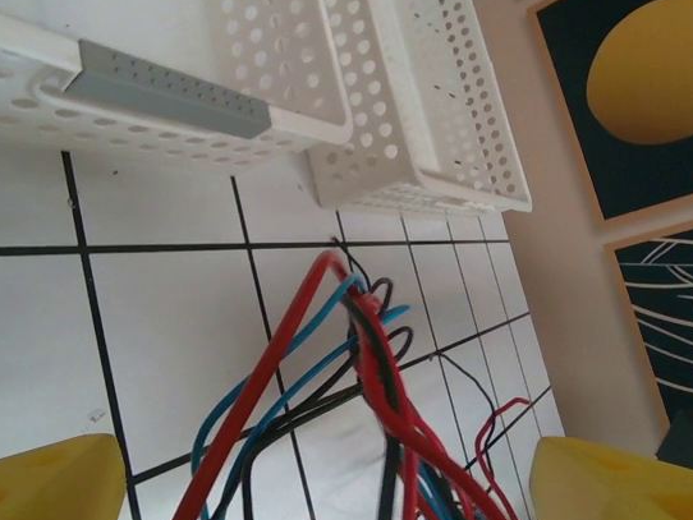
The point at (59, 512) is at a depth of 2.8 inches.
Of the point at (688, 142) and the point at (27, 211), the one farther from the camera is the point at (688, 142).
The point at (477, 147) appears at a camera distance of 21.3 inches.
